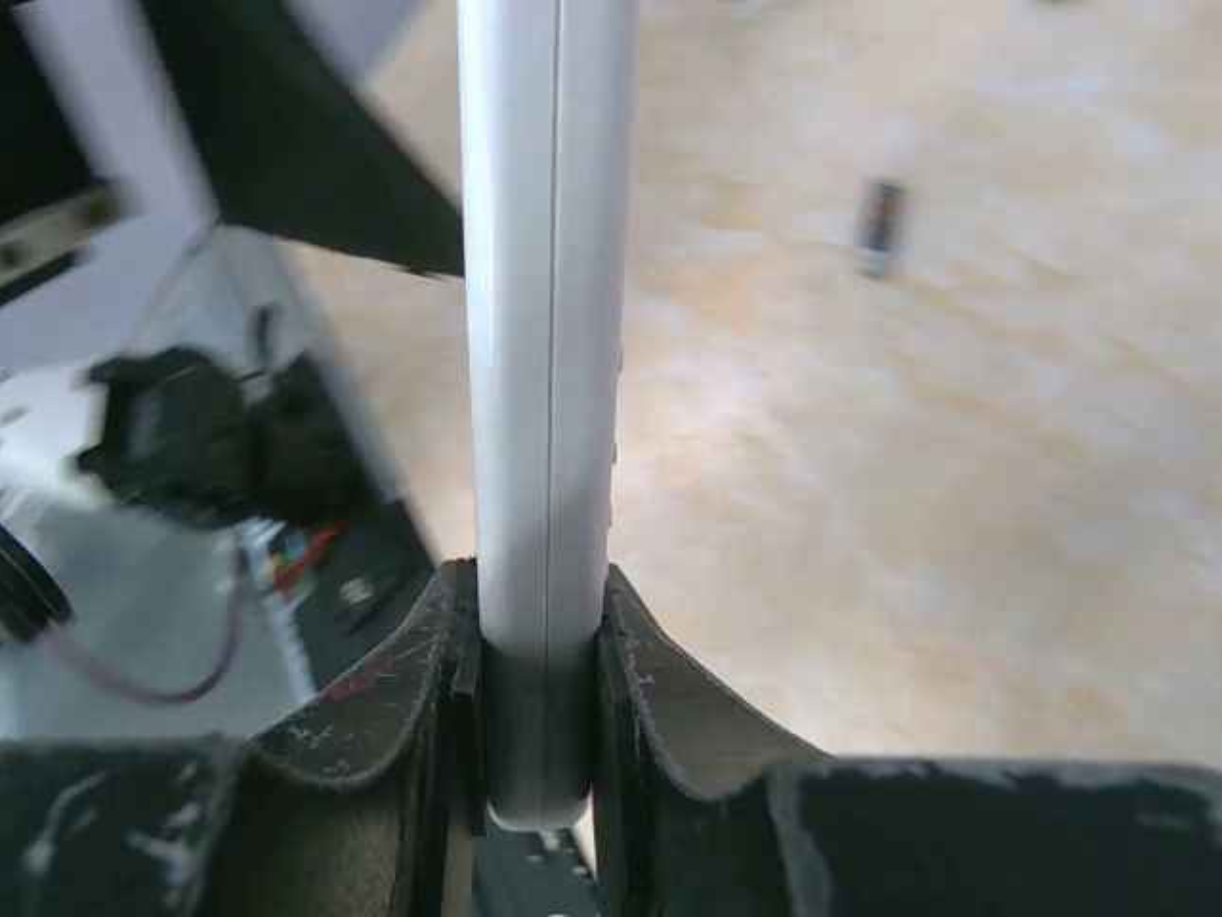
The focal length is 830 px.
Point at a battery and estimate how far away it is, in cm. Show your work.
Pixel: (881, 224)
Edge pixels: (872, 278), (886, 177)
Apparent span = √((886 − 872)² + (278 − 177)²) = 102 px
Real span ≈ 4.4 cm
Depth = focal length × real span ÷ apparent span = 830 × 4.4 ÷ 102 = 35.8 cm
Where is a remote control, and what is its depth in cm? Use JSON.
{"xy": [545, 287], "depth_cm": 8.1}
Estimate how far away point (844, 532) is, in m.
0.337
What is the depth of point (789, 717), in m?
0.335
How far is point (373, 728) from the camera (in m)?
0.076
